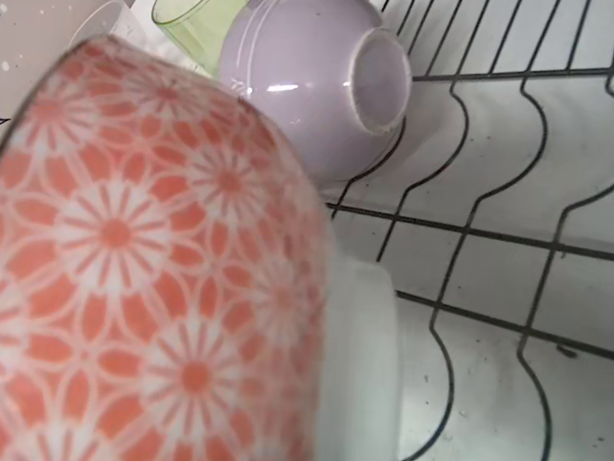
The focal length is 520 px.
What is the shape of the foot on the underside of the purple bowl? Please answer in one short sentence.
The foot of the purple bowl is a circular ring.
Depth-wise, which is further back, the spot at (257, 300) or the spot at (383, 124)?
spot at (383, 124)
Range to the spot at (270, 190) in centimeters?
7.6
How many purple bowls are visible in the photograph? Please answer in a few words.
One purple bowl.
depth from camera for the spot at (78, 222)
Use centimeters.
5.9
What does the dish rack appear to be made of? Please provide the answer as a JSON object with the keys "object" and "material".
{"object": "dish rack", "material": "metal wire"}
